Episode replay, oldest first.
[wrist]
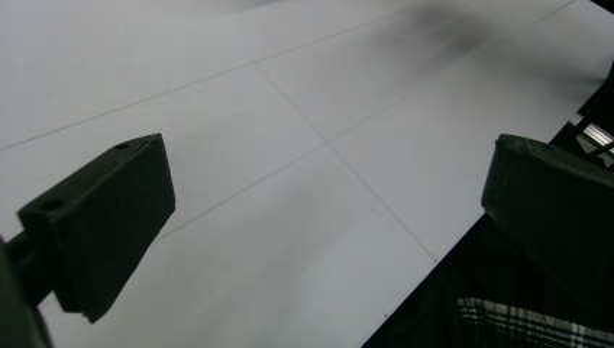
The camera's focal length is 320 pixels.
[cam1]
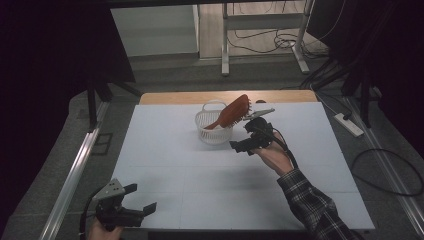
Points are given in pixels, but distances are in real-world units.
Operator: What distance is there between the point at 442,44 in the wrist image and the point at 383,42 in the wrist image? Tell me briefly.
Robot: Best guess: 7.3 cm.
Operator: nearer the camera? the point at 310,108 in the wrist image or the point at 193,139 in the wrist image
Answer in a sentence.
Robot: It looks like the point at 193,139 in the wrist image is nearer.
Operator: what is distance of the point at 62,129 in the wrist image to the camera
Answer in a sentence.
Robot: It's roughly 18.7 cm from the lens.
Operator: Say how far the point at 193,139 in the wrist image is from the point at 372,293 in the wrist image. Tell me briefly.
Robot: ~14.5 cm
